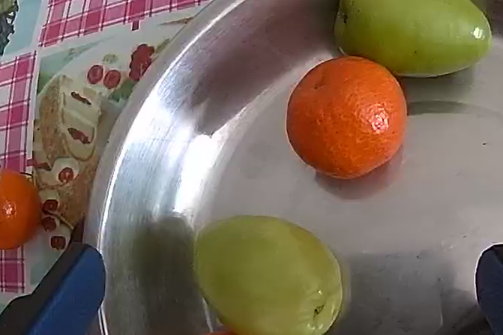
Q1. With the camera turned upside down around its lens axis, which side of the large green fruit seen at 420,28 would the larger green fruit seen at 266,275 be on, right or left?
a. left b. right
A1. b.

Q2. Would a robot be mistaken if it reported that the orange seen at 345,119 appears left of the larger green fruit seen at 266,275 in the camera image?
a. no b. yes
A2. b.

